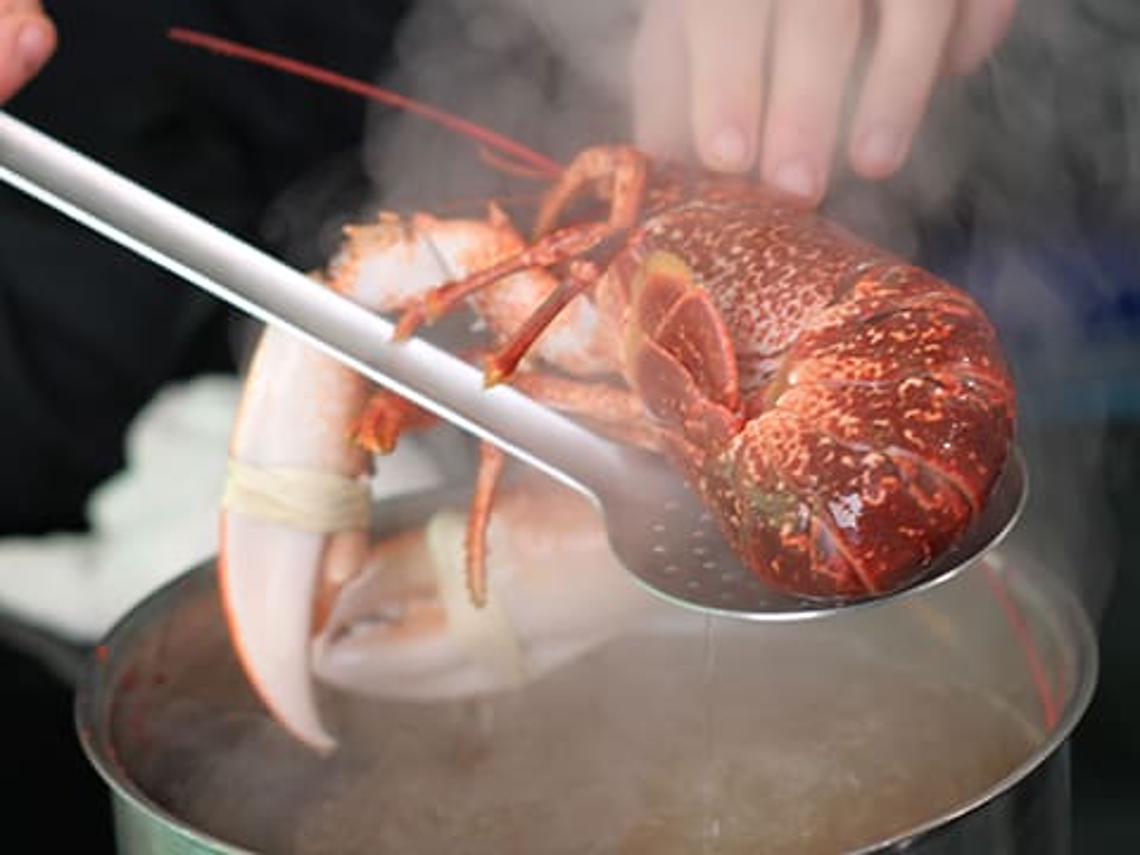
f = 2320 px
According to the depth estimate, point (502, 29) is 930 mm from the camera.
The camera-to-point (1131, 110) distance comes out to 1003 mm.
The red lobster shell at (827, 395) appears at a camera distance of 660 mm.
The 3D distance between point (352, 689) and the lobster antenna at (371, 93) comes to 208 mm.
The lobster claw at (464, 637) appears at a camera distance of 808 mm.
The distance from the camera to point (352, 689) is 816 mm.
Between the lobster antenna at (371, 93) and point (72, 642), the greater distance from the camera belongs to point (72, 642).
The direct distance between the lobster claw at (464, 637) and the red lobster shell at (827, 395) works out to 202 mm.
